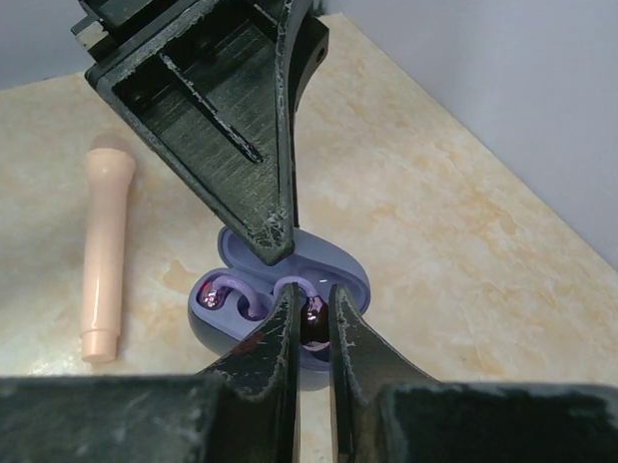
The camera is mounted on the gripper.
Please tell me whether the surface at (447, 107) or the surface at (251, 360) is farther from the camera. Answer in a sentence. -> As for the surface at (447, 107) and the surface at (251, 360), the farther away is the surface at (447, 107).
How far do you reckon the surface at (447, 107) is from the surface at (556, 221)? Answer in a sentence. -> As the crow flies, the surface at (447, 107) to the surface at (556, 221) is 9.1 inches.
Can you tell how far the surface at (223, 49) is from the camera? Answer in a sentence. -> The surface at (223, 49) lies at roughly 6.4 inches from the camera.
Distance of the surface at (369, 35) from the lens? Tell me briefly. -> The surface at (369, 35) sits 28.3 inches from the camera.
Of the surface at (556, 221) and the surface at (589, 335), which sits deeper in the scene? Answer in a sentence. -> Between the surface at (556, 221) and the surface at (589, 335), the greater distance from the camera belongs to the surface at (556, 221).
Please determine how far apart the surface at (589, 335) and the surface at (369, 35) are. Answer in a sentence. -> The distance of the surface at (589, 335) from the surface at (369, 35) is about 21.9 inches.
